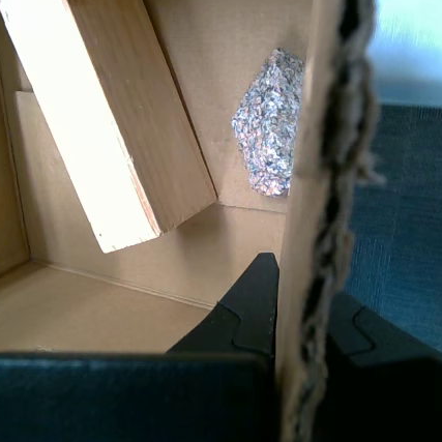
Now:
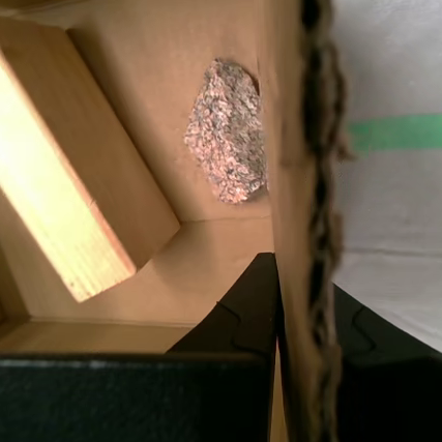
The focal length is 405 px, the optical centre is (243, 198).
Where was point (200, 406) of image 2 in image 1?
on the gripper
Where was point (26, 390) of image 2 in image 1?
on the gripper
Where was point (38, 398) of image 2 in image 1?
on the gripper
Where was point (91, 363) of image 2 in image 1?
on the gripper
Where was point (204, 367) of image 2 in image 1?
on the gripper
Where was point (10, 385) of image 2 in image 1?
on the gripper
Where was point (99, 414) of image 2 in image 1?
on the gripper
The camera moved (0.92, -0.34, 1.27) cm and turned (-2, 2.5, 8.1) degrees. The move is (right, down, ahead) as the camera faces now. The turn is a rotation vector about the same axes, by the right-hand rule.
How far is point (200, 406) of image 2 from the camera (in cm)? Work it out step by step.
In image 1: it moves with the camera, so can't triangulate
Estimated depth ≈ 3.6 cm
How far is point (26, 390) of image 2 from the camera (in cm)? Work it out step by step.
In image 1: it moves with the camera, so can't triangulate
Estimated depth ≈ 3.5 cm
